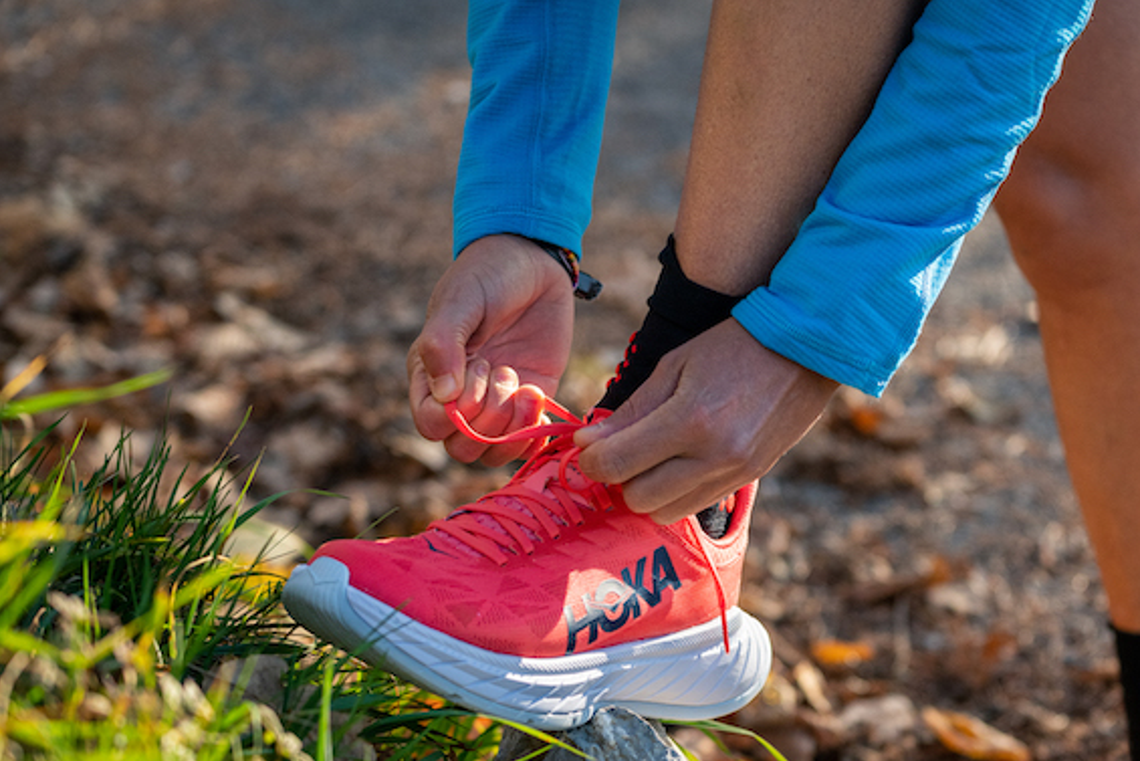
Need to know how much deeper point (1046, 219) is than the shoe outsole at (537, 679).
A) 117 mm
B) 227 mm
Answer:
A
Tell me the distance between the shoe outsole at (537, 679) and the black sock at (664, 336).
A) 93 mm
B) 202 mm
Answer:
B
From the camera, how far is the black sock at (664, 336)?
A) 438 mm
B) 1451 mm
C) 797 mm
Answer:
C
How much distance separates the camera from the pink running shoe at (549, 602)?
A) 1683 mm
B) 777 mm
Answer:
B
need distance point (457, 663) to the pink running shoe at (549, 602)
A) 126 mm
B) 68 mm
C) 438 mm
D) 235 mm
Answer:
B
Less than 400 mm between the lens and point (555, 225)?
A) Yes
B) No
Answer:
B
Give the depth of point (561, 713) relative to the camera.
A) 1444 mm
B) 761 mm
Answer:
B
